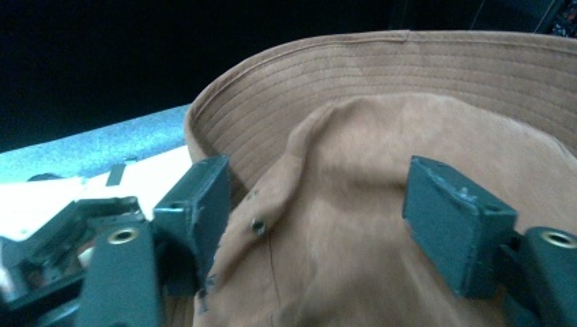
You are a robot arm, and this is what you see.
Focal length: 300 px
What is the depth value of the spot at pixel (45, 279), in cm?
24.0 cm.
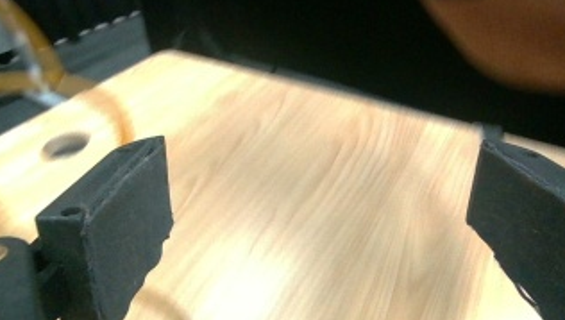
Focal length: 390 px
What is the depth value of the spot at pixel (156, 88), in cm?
53.8 cm.
